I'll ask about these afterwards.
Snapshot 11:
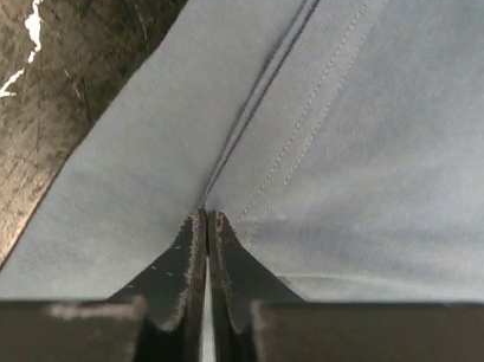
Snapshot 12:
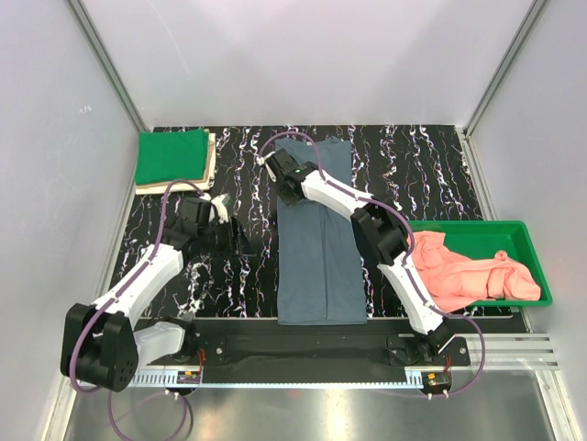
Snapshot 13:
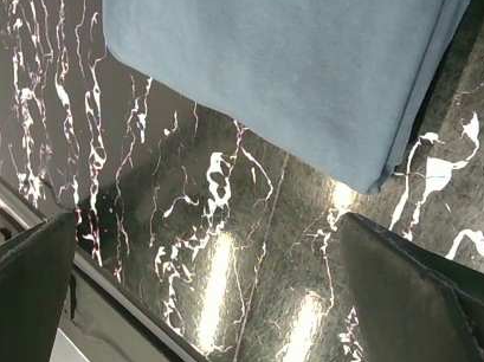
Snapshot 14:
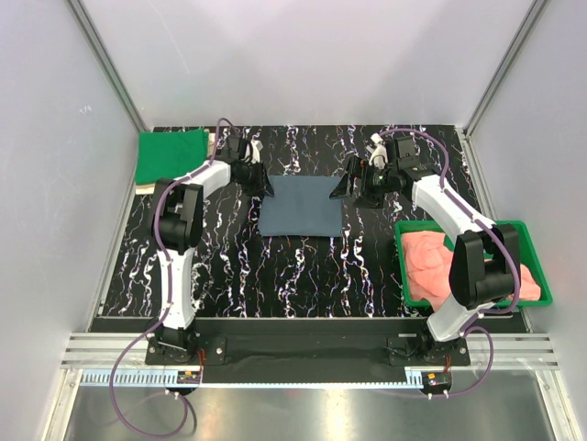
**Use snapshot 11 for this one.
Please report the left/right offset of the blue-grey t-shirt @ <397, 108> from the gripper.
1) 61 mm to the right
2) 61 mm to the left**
1

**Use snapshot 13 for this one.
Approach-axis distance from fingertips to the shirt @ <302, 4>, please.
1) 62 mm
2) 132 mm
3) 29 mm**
2

